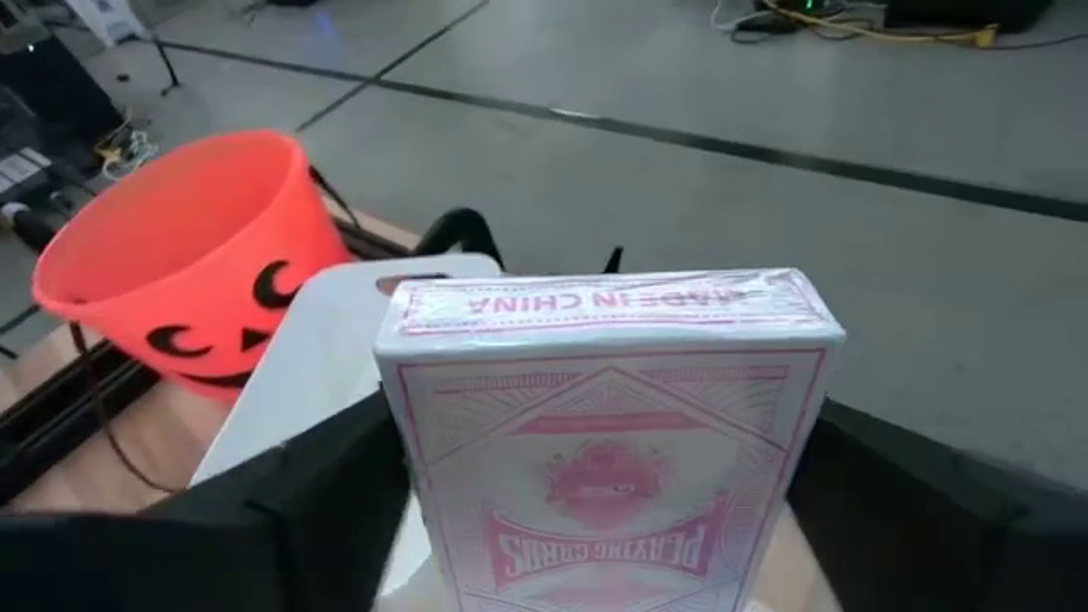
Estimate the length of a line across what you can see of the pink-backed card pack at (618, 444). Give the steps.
True size ≈ 6.2 cm
Edge pixels: (408, 451), (806, 438)
Apparent size = sqrt((806 - 408)^2 + (451 - 438)^2) = 398 px
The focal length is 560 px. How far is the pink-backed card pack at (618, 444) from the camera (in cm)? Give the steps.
Depth = focal length * true size / apparent size = 560 * 6.2 / 398 = 8.7 cm
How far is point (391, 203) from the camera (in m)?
1.948
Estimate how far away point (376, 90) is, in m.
2.639
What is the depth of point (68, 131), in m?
2.509
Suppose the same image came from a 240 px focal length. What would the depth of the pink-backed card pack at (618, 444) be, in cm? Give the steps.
Depth = focal length * true size / apparent size = 240 * 6.2 / 398 = 3.7 cm
